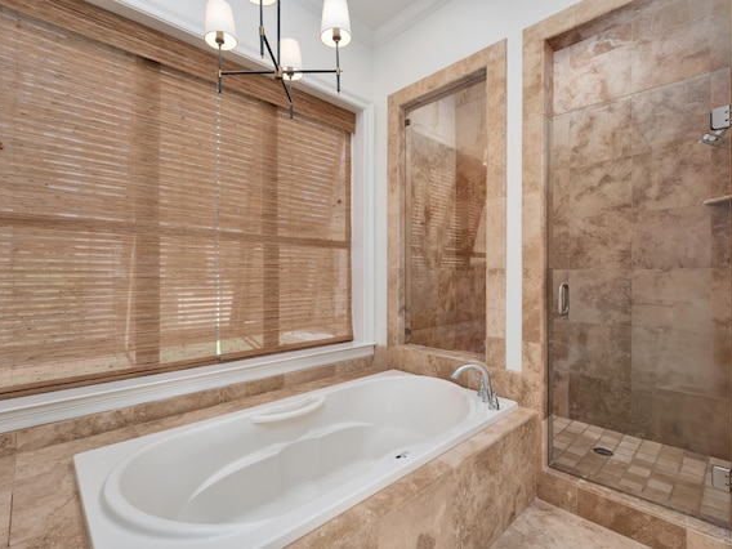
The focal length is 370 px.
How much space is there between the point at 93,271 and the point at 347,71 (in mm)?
1943

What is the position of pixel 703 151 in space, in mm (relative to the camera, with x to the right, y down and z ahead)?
(1453, -530, 1592)

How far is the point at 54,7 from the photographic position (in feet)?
5.00

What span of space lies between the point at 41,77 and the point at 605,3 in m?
2.46

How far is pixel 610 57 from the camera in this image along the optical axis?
1.96 meters

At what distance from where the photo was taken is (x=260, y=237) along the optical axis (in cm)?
221

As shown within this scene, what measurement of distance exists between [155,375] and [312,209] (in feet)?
4.40

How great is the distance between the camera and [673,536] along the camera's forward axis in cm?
143

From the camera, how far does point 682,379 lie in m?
1.80

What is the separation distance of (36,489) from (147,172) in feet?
4.41

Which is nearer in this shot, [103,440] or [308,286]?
[103,440]

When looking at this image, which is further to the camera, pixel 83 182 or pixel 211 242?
pixel 211 242

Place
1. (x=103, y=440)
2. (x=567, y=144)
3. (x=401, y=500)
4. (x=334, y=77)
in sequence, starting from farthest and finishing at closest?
(x=334, y=77) > (x=567, y=144) > (x=103, y=440) > (x=401, y=500)

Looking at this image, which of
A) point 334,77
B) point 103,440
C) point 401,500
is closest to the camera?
point 401,500

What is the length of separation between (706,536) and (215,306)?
2.33 m

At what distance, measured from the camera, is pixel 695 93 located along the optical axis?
155 centimetres

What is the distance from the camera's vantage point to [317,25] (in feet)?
7.59

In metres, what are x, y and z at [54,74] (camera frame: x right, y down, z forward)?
(-1.33, -0.86, 1.56)

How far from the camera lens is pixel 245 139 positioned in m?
2.14

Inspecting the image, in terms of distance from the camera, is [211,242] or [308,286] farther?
[308,286]

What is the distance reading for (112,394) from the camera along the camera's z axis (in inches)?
63.3

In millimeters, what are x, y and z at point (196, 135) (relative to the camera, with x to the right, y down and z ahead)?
(-905, -738, 1949)

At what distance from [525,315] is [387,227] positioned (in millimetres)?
1112
